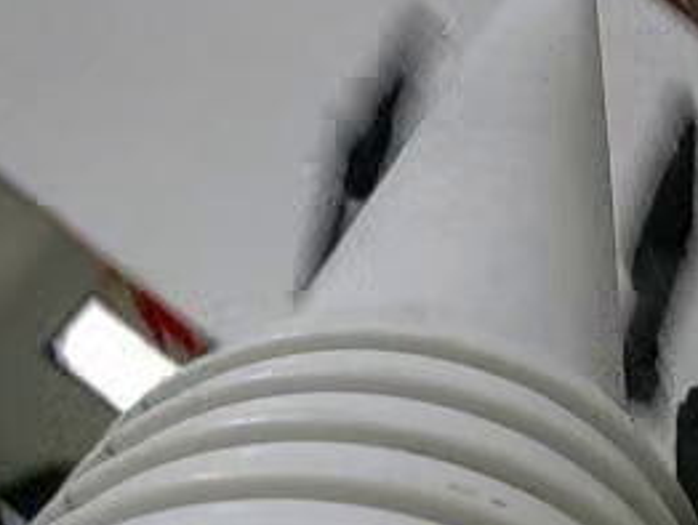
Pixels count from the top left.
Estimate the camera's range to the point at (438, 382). 0.066 m
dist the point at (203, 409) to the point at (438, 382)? 0.015 m
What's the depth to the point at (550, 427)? 0.066 m
